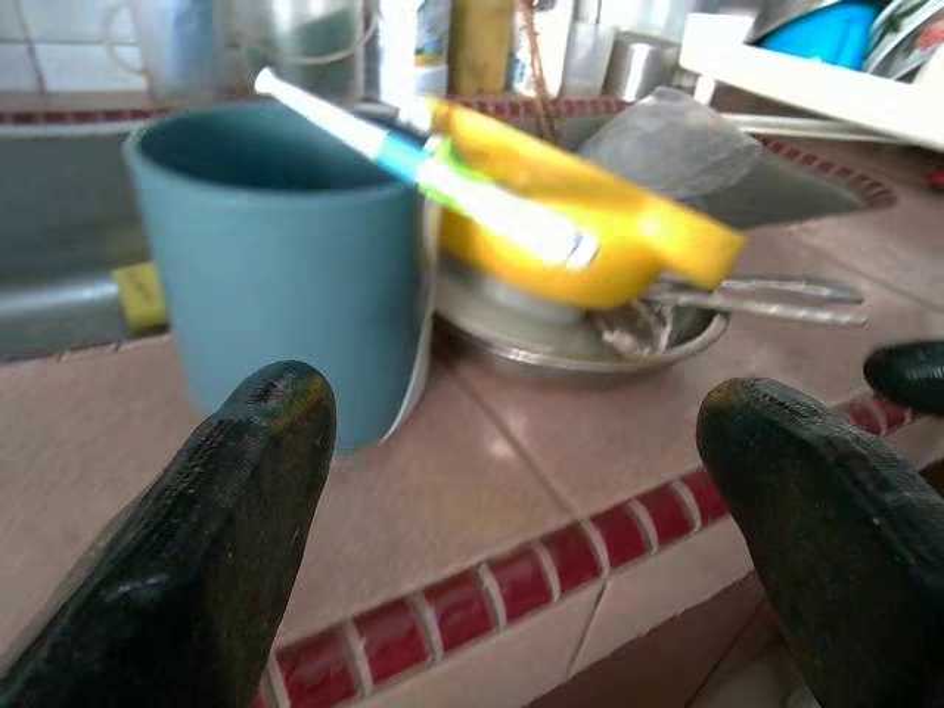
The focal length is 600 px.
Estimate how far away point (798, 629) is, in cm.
7.5
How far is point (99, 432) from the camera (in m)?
0.189
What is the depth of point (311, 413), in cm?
8.9
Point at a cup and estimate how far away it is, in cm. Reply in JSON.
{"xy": [282, 266], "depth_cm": 13.2}
